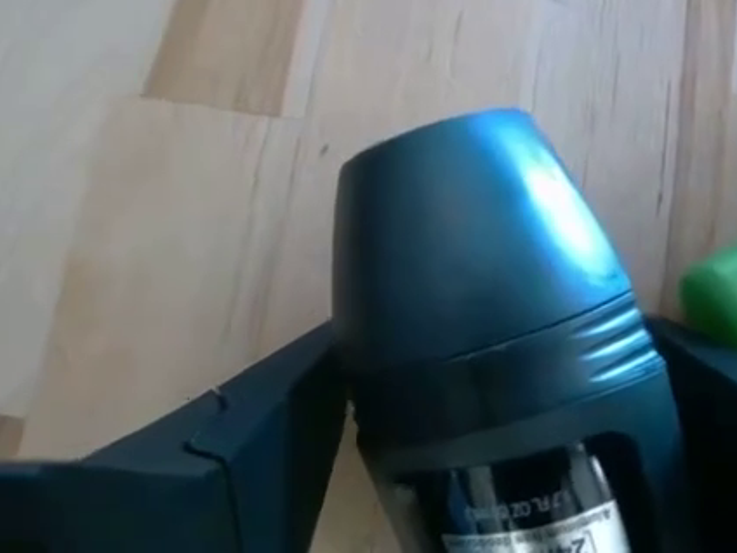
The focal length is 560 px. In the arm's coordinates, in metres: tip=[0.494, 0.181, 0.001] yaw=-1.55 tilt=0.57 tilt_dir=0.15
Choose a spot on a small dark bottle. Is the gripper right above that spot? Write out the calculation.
Small dark bottle: at (503, 362)
Where the gripper would land: (505, 333)
Error right in the picture ≈ -0.001 m
Error up in the picture ≈ -0.005 m
Picture right, in the arm's axes = (cos(yaw), sin(yaw)) = (cos(-1.55), sin(-1.55)) = (0.021, -1.000)
Picture up, in the arm's axes = (-sin(yaw), cos(yaw)) = (1.000, 0.021)
Move = error right * picture right + error up * picture up = -0.001 * (0.021, -1.000) + (-0.005) * (1.000, 0.021) = (-0.005, 0.001) m
Target = tip + move = (0.494, 0.181) + (-0.005, 0.001) = (0.489, 0.182) m
Length of the move = sqrt((-0.005)^2 + 0.001^2) = 0.005 m
Lined up (within 0.02 m)? 0.005 < 0.02, so yes
